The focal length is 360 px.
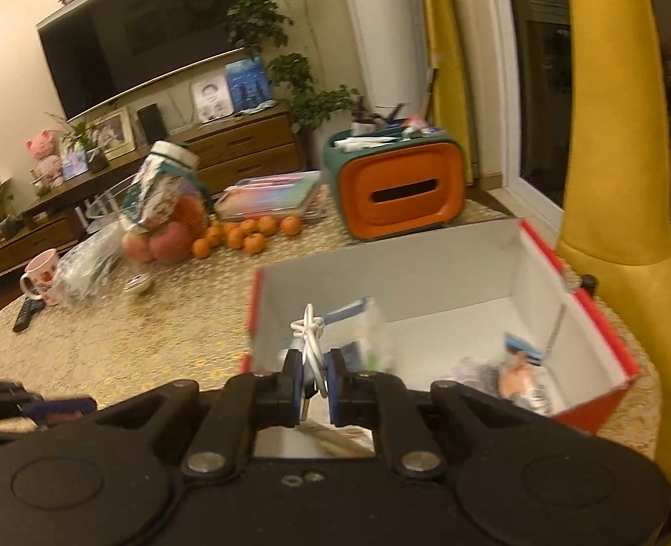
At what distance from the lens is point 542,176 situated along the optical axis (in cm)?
143.4

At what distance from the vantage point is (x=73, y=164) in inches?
67.72

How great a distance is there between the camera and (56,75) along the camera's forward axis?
54.60 inches

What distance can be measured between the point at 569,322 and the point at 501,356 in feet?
0.303

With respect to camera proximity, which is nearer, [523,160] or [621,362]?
[621,362]

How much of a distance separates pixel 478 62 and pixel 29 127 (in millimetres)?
2540

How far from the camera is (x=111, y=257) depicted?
62.2 centimetres

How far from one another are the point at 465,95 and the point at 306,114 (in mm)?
740

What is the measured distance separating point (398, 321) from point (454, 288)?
7.4 centimetres

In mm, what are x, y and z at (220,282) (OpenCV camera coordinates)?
(-179, 14, 548)

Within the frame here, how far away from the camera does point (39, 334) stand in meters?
0.530

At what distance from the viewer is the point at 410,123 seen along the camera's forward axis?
505 millimetres

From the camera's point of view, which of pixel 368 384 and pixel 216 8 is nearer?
pixel 368 384

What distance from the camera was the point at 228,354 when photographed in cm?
42.0

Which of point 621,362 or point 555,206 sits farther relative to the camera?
point 555,206

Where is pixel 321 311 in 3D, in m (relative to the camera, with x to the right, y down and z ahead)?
(-0.015, 0.042, 0.395)

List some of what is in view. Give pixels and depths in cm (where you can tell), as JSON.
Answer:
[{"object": "pink mug", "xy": [43, 276], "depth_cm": 56.4}, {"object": "remote", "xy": [28, 312], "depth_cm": 57.7}, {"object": "coiled white cable", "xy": [310, 339]}, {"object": "red box", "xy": [606, 329], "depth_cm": 21.2}, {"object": "yellow chair", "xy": [636, 232]}]

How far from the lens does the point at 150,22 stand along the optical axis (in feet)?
4.524
